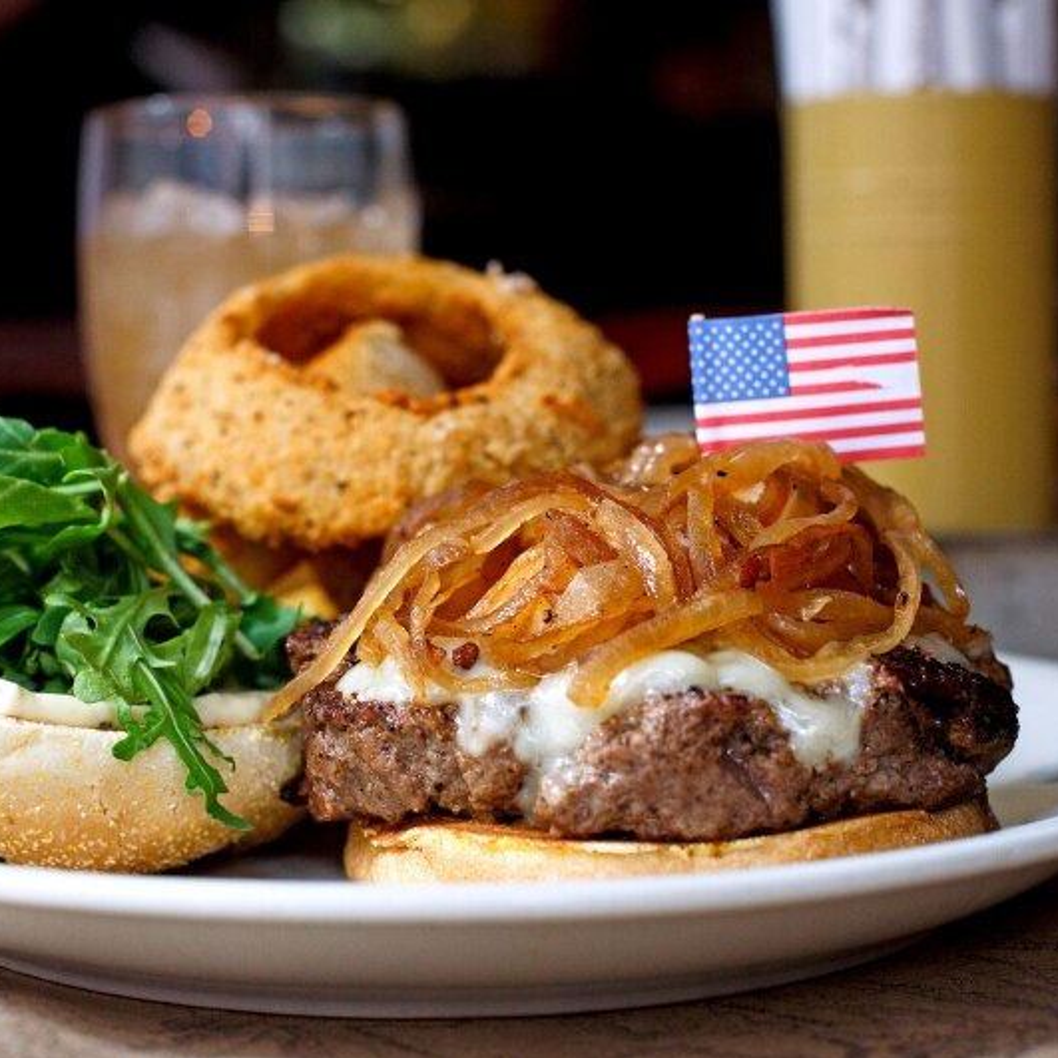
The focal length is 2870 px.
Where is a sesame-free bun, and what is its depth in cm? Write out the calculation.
Location: (624, 857)
Opposite edges: (343, 857), (995, 827)
Apparent size = sqrt((995 - 343)^2 + (857 - 827)^2) = 653 px
Physical size: about 9.8 cm
Distance from the camera = focal length * physical size / apparent size = 2870 * 9.8 / 653 = 43.1 cm
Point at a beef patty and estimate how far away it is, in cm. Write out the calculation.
Location: (664, 756)
Opposite edges: (305, 768), (1011, 744)
Apparent size = sqrt((1011 - 305)^2 + (768 - 744)^2) = 706 px
Physical size: about 10.7 cm
Distance from the camera = focal length * physical size / apparent size = 2870 * 10.7 / 706 = 43.5 cm
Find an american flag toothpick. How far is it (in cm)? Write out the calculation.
Location: (809, 381)
Opposite edges: (692, 371), (919, 389)
Apparent size = sqrt((919 - 692)^2 + (389 - 371)^2) = 228 px
Physical size: about 3.8 cm
Distance from the camera = focal length * physical size / apparent size = 2870 * 3.8 / 228 = 47.8 cm
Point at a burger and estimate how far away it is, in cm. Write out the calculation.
Location: (654, 676)
Opposite edges: (271, 706), (989, 646)
Apparent size = sqrt((989 - 271)^2 + (706 - 646)^2) = 721 px
Physical size: about 11.0 cm
Distance from the camera = focal length * physical size / apparent size = 2870 * 11.0 / 721 = 43.8 cm
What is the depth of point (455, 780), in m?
0.440
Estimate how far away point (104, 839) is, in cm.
45.8
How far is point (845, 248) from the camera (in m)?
0.776
